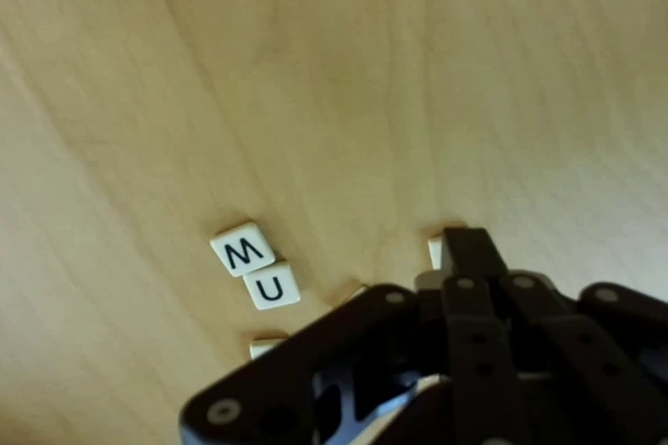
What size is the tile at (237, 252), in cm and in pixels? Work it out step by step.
Actual size ≈ 1.9 cm
Opposite edges: (221, 261), (265, 239)
Size in the image = sqrt((265 - 221)^2 + (261 - 239)^2) = 49 px
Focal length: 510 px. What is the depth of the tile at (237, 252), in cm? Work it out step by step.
Distance from the camera = focal length * actual size / size in the image = 510 * 1.9 / 49 = 19.8 cm
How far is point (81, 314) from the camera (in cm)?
20.8
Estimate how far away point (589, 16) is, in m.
0.166
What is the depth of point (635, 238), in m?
0.207
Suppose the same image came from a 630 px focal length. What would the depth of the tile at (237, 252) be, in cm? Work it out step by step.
Distance from the camera = focal length * actual size / size in the image = 630 * 1.9 / 49 = 24.4 cm
